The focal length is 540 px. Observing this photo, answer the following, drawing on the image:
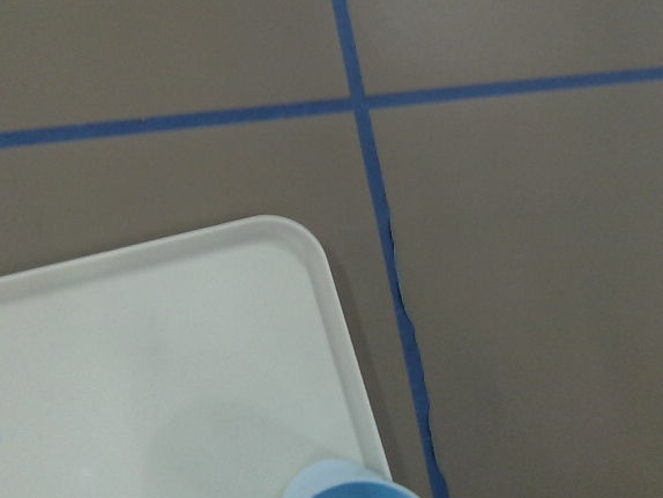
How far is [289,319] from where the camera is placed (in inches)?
12.22

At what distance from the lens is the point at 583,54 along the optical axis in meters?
0.374

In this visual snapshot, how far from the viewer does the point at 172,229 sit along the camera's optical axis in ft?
1.020

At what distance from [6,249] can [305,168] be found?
172mm

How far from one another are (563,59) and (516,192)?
0.105 meters

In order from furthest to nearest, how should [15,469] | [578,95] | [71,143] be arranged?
[578,95]
[71,143]
[15,469]

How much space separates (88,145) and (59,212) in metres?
0.042

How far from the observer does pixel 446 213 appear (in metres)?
0.338

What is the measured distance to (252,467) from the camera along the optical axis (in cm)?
29.4

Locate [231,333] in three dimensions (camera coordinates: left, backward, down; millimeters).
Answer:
(56, -305, 48)

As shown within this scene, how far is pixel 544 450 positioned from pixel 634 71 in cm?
27.0

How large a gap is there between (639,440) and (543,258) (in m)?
0.130

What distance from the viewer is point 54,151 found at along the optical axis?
12.16 inches

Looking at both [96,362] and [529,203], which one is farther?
[529,203]

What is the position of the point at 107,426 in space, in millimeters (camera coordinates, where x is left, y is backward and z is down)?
(119, -287, 95)

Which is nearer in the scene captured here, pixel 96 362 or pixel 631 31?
pixel 96 362

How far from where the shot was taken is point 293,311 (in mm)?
312

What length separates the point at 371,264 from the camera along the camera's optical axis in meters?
0.325

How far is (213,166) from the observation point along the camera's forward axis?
32.1 cm

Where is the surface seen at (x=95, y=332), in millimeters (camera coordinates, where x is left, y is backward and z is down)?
(128, -294, 45)

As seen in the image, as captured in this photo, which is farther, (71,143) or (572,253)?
(572,253)

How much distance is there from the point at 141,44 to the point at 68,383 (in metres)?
0.201

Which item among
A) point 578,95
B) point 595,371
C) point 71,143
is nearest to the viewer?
point 71,143
